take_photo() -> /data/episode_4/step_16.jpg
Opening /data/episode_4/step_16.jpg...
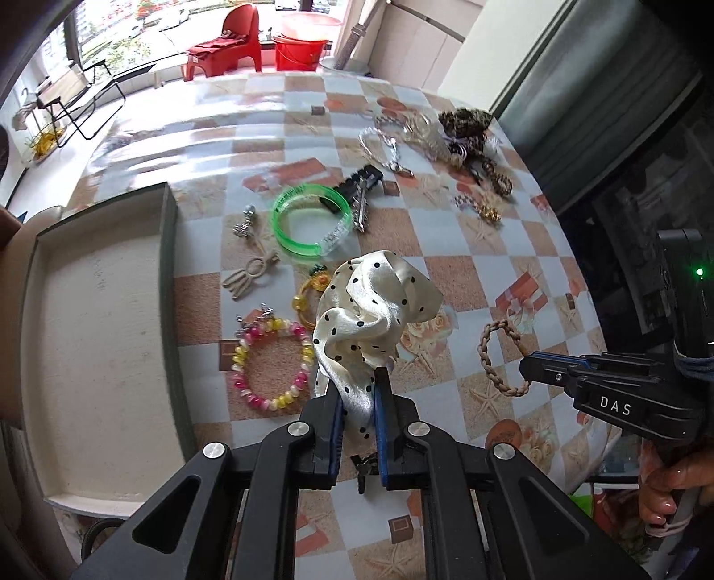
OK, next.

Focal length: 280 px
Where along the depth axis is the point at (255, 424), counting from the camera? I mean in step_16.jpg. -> 7.3 inches.
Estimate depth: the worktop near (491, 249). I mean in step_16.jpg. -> 12.2 inches.
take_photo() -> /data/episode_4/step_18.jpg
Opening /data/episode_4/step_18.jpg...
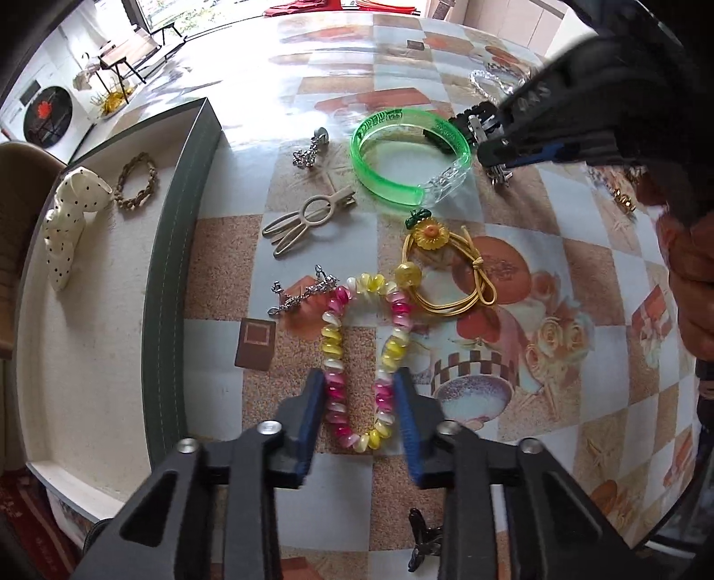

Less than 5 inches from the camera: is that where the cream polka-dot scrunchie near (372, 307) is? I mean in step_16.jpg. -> Yes.
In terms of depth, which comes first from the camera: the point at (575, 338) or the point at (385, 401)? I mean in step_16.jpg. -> The point at (385, 401).
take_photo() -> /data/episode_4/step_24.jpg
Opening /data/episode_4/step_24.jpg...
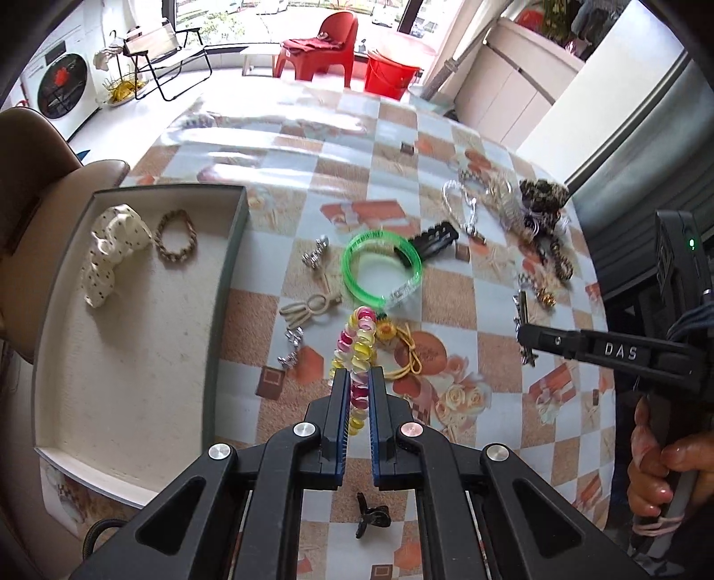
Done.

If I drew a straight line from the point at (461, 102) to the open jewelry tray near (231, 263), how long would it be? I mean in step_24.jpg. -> 72.7 inches.
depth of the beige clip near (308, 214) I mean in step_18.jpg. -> 5.7 inches.
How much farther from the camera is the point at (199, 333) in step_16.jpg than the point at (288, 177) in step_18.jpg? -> 1.7 inches.
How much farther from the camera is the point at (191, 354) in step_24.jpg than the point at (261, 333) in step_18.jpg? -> 2.5 inches.
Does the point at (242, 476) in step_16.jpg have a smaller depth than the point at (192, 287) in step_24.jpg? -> Yes.
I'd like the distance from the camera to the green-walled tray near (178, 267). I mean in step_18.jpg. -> 5.0 inches.
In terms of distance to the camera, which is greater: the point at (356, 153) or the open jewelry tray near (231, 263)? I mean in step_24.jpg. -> The point at (356, 153).
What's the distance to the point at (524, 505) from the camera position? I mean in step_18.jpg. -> 1.9 inches.
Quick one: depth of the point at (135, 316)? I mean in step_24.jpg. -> 7.4 inches.
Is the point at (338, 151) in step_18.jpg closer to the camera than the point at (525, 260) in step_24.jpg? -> Yes.
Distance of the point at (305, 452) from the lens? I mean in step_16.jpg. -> 2.8 inches.
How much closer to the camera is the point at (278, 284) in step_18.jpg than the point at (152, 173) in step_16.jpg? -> 3.9 inches.
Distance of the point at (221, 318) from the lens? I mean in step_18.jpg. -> 5.2 inches.
